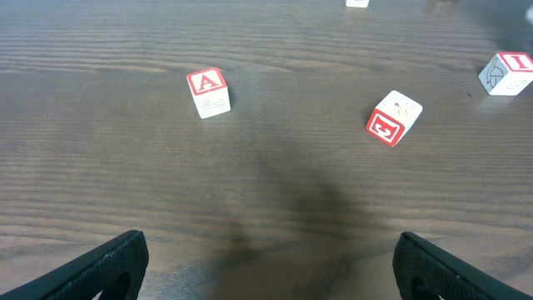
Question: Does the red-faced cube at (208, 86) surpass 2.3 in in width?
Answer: No

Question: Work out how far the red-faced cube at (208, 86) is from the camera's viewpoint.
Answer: The camera is 9.3 in from the red-faced cube at (208, 86).

